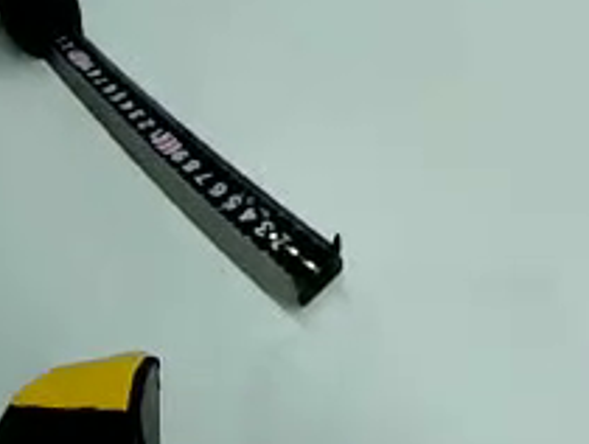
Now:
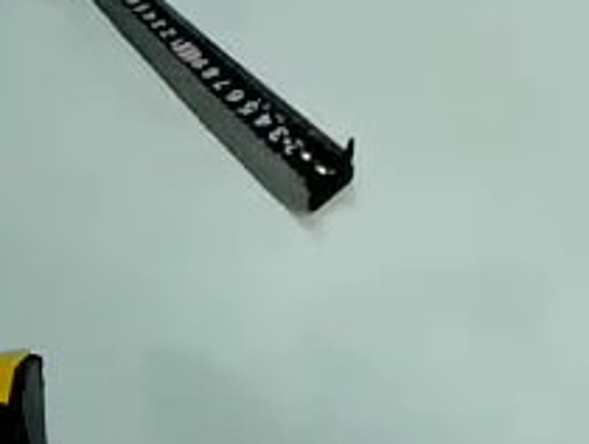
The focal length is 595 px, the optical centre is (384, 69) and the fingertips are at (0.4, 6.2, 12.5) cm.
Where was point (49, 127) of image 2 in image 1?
[36, 227]
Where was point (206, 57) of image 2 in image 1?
[186, 149]
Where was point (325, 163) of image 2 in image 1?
[313, 257]
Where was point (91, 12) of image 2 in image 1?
[69, 101]
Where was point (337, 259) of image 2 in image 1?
[332, 348]
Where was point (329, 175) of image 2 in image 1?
[317, 270]
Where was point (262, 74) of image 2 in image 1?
[242, 167]
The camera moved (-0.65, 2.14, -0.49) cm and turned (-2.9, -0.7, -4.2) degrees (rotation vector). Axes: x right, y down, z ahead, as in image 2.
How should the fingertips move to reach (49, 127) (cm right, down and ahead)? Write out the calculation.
Same point in image 1: (36, 227)
Lens distortion: too large to triangulate
Estimated depth ~ 23.8 cm
Right of the camera ~ -15.2 cm
Down from the camera ~ 2.6 cm
Offset = (right, down, depth) - fingertips = (-15.2, 2.6, 23.8) - (0.4, 6.2, 12.5) = (-15.6, -3.6, 11.3) cm
Between the fingers? no
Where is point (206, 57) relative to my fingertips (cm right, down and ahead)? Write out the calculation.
Same point in image 1: (186, 149)
Lens distortion: small
With the camera's turn undone = (186, 149) rotated by (2.9, 0.7, 4.2) degrees = (191, 104)
Parallax in y = 104 - 57 = 47 px
Pixels from centre = 104 - 69 = 35 px
Depth = (focal length * move down - pixels from centre * move ahead) / parallax = (595 * 2.14 - 35 * (-0.49)) / 47 = (1273.3 - (-17.15)) / 47 = 1290.45 / 47 = 27.5 cm
Right of the camera ~ -8.5 cm
Down from the camera ~ -0.6 cm
Offset = (right, down, depth) - fingertips = (-8.5, -0.6, 27.5) - (0.4, 6.2, 12.5) = (-8.9, -6.8, 15.0) cm
Between the fingers? no
